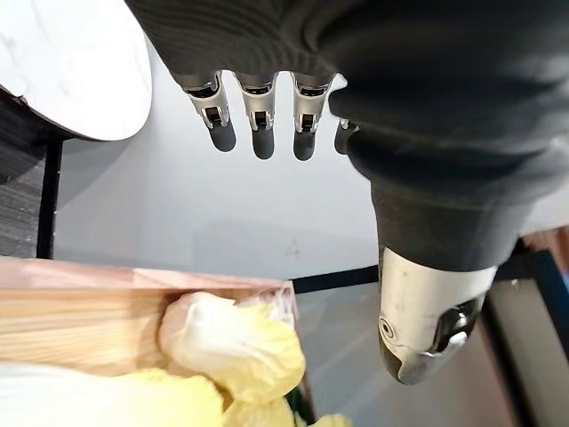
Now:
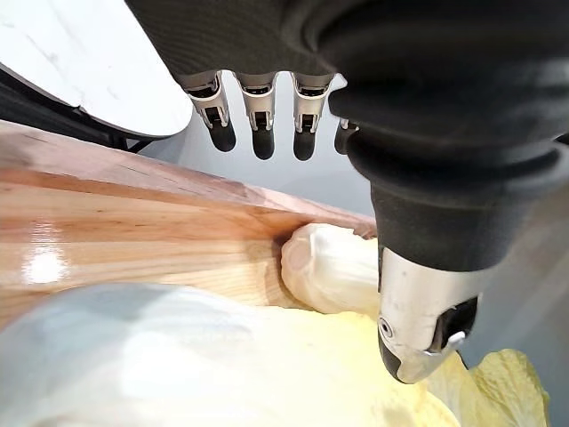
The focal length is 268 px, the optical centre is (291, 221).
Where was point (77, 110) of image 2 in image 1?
[18, 99]
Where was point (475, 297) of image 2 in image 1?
on the gripper
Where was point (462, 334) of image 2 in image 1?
on the gripper
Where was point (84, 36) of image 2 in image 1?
[55, 28]
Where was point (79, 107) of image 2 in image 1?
[21, 97]
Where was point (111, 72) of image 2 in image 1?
[71, 68]
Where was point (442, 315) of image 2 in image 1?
on the gripper
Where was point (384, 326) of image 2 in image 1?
on the gripper
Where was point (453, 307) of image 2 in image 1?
on the gripper
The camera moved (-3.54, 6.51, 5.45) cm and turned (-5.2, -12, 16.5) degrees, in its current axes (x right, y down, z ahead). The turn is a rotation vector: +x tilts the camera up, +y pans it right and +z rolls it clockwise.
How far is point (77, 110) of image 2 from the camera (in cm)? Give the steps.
In image 1: (18, 99)
Lens distortion: small
Corrected for the turn = (18, 99) rotated by (5.2, 12, -16.5) degrees = (86, 158)
Shift in y = 158 - 110 = 48 px
Pixels from centre = 158 - 221 = -63 px
Depth = (focal length * move down - pixels from centre * move ahead) / shift = (268 * 6.51 - (-63) * 5.45) / 48 = (1744.68 - (-343.35)) / 48 = 2088.03 / 48 = 43.5 cm
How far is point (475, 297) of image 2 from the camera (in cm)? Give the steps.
In image 1: it moves with the camera, so can't triangulate
Depth ~ 7.8 cm
